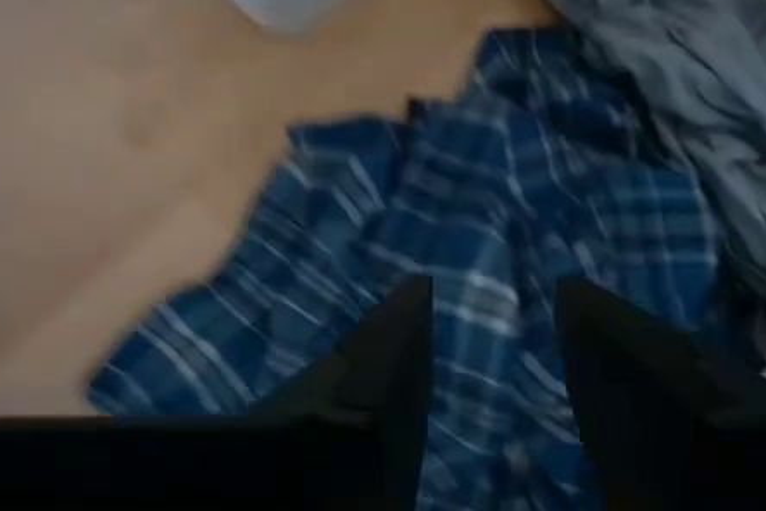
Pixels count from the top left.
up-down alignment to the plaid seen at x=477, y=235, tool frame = down by 0.055 m
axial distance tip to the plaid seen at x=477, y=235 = 0.164 m
